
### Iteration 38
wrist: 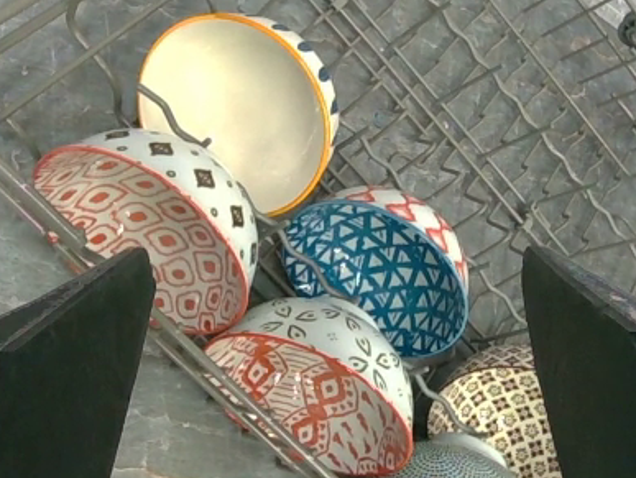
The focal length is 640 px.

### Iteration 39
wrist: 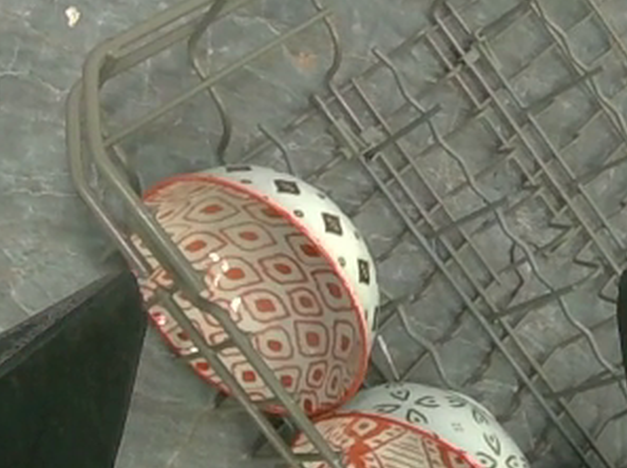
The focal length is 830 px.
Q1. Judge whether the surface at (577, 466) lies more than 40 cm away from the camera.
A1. Yep.

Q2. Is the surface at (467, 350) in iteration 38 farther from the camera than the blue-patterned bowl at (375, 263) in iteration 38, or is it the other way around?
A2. I'd go with the surface at (467, 350) in iteration 38.

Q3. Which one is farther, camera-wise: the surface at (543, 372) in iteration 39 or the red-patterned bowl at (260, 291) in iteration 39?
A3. Farther: the surface at (543, 372) in iteration 39

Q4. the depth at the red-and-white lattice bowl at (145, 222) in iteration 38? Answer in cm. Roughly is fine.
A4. Roughly 36 cm from the viewpoint.

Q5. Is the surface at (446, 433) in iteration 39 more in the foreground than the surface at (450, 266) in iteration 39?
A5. Yep.

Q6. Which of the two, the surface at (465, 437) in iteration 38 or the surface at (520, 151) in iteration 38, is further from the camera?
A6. The surface at (520, 151) in iteration 38 is the farther one.

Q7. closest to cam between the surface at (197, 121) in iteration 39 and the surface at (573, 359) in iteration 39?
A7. Going with the surface at (197, 121) in iteration 39.

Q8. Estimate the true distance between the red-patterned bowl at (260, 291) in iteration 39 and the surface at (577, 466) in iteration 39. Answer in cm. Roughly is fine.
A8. Around 25 cm, point to point.

